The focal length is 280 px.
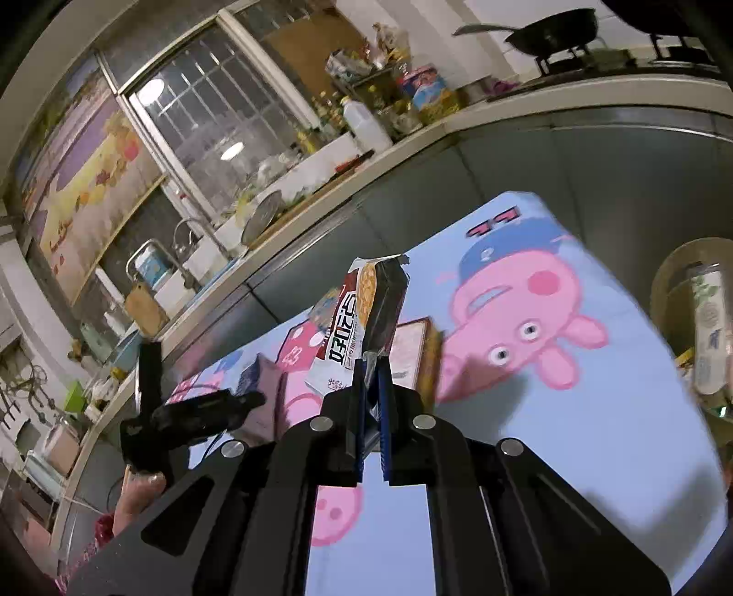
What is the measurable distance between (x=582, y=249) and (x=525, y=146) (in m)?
0.465

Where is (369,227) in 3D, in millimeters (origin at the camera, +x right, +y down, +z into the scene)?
(0, -206, 791)

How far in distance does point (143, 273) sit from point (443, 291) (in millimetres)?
1443

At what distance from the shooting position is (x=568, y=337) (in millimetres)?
172

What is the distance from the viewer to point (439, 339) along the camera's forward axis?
0.851 feet

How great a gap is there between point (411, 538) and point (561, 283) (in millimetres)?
235

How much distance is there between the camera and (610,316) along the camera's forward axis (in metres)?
0.154

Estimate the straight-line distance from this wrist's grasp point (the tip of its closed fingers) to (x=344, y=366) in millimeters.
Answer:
18

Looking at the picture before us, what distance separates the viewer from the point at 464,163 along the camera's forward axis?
0.791 metres

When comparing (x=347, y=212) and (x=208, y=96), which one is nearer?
(x=347, y=212)

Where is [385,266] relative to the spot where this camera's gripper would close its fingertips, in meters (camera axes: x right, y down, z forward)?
(0.007, -0.052, 0.004)

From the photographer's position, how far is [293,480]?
0.188 ft

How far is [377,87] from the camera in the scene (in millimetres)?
972

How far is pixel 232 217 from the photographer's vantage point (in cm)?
113.4

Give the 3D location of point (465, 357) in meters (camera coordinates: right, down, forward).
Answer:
(0.081, 0.049, 0.227)

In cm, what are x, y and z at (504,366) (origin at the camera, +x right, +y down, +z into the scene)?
(10.4, 5.2, 19.5)

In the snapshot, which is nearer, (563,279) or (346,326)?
(346,326)

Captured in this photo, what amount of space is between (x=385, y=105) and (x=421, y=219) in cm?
62.8

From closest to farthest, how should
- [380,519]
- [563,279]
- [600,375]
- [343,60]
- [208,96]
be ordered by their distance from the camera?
[600,375]
[380,519]
[563,279]
[343,60]
[208,96]

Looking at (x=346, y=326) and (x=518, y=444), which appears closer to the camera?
(x=518, y=444)

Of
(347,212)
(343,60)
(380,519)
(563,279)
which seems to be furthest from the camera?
(343,60)

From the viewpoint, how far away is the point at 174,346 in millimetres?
738

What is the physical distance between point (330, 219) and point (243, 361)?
0.444 meters

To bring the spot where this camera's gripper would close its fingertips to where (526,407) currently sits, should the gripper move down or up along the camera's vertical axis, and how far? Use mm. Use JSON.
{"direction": "down", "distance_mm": 37}

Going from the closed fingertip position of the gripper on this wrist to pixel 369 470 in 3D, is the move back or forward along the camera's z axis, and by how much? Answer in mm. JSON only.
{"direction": "forward", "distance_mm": 69}

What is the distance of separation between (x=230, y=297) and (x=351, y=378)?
0.729 m

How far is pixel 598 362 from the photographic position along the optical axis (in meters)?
0.142
